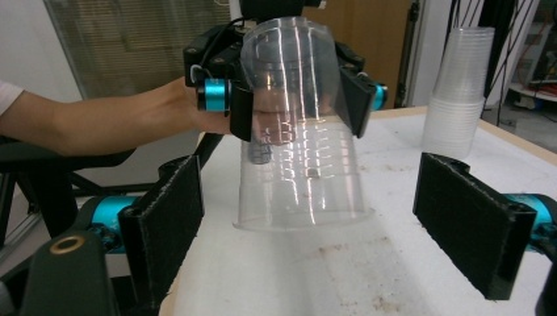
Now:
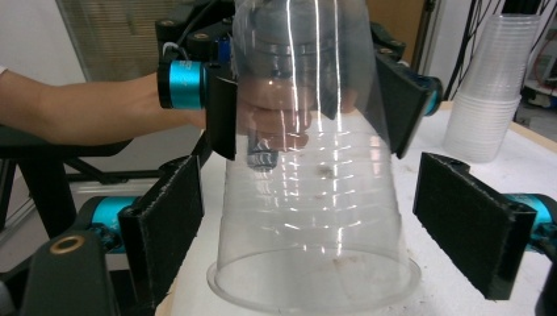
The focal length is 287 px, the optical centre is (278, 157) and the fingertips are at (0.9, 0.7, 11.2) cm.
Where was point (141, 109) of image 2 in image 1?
[150, 119]
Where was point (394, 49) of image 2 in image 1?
[355, 63]
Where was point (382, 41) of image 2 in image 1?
[348, 57]
